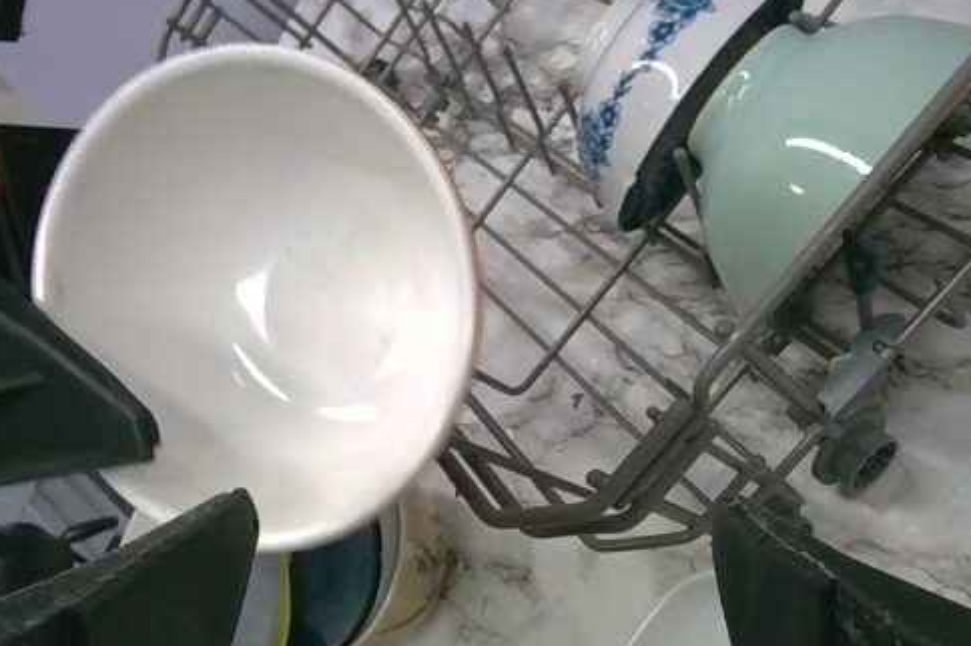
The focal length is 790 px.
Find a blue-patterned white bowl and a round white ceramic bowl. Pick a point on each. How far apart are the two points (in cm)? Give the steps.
Blue-patterned white bowl: pixel (657, 55), depth ≈ 28.3 cm
Round white ceramic bowl: pixel (255, 247), depth ≈ 20.4 cm
Gap in the image plane ≈ 14.7 cm
Depth gap = 28.3 - 20.4 = 7.9 cm
Distance = √(gap in the image plane² + depth gap²) = √(14.7² + 7.9²) = 16.7 cm
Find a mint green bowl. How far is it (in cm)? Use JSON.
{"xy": [795, 127], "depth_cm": 23.7}
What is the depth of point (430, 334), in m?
0.19
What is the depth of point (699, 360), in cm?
39.0
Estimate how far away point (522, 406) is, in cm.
44.7
